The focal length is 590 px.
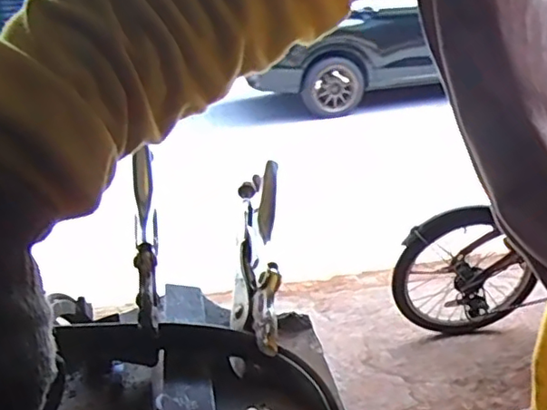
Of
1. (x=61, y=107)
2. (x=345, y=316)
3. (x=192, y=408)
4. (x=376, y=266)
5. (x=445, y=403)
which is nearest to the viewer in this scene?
(x=61, y=107)

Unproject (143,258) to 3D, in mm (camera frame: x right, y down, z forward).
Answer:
(-75, 31, 339)

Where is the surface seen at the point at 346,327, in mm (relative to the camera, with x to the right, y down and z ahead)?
(267, 458, 2248)

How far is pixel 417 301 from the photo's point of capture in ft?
6.69

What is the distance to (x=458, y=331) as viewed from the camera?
206.9cm

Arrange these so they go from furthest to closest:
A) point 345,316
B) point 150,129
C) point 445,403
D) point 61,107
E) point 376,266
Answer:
point 376,266 → point 345,316 → point 445,403 → point 150,129 → point 61,107

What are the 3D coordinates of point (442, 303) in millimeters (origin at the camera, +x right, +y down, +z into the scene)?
(559, 328, 2041)

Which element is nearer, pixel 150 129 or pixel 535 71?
pixel 535 71

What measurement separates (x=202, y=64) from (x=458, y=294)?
1901mm

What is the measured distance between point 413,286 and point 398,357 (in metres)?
0.24

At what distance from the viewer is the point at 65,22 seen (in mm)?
223

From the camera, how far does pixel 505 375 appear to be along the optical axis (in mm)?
1780

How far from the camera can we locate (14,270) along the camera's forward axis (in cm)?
20.5

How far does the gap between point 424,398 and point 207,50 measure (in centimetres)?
161.7

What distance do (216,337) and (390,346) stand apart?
1.79 meters

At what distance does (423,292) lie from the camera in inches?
80.04

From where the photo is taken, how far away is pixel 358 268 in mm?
2826

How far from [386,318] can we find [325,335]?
296mm

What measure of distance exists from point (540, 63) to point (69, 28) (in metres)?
0.17

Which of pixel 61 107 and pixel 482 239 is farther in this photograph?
pixel 482 239

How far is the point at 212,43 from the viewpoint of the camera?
255mm

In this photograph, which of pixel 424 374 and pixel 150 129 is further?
pixel 424 374

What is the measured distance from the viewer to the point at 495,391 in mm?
1698
